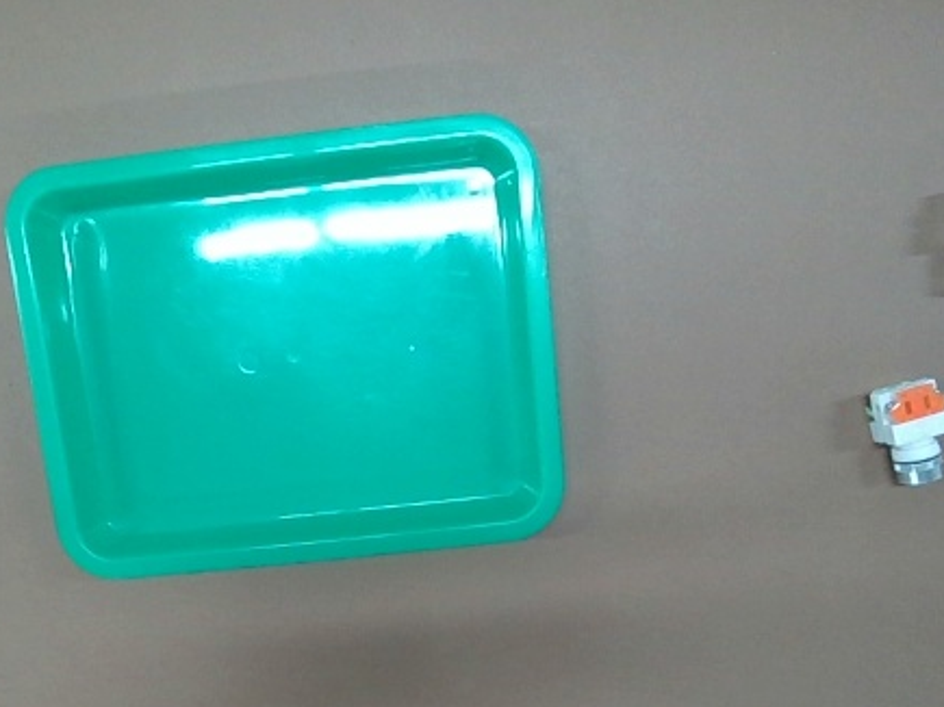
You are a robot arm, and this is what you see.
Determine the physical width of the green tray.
About 33.5 cm.
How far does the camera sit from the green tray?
I'd estimate 55.7 cm.
